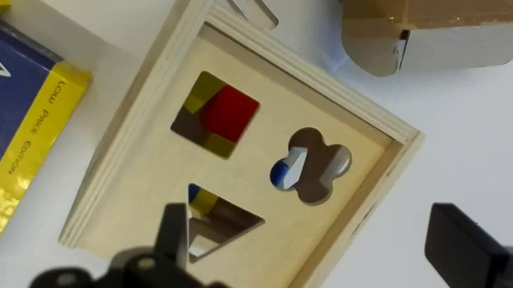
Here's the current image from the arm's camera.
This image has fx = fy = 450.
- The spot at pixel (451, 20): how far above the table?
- Relative to the table, the height of the spot at pixel (451, 20) is 4.8 centimetres.
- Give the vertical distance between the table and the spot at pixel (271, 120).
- The spot at pixel (271, 120) is 11.4 centimetres above the table.
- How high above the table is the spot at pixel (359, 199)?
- Relative to the table, the height of the spot at pixel (359, 199) is 11.9 centimetres.
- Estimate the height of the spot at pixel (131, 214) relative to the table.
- Measured up from the table, the spot at pixel (131, 214) is at 11.2 centimetres.
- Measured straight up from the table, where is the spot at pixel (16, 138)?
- The spot at pixel (16, 138) is 4.2 centimetres above the table.
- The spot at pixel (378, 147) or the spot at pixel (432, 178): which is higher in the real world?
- The one that's higher is the spot at pixel (378, 147).
